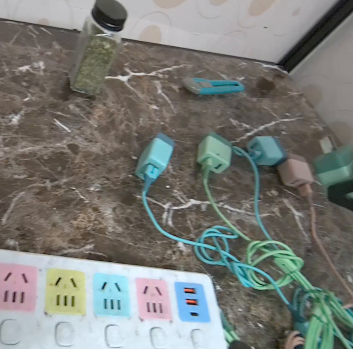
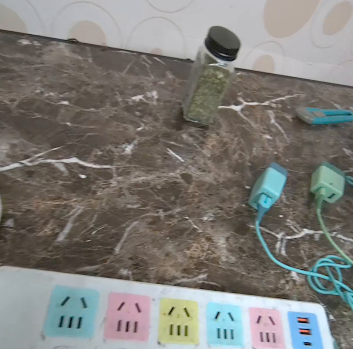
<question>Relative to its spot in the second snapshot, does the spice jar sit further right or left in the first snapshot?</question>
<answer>left</answer>
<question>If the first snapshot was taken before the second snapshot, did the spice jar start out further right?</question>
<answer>no</answer>
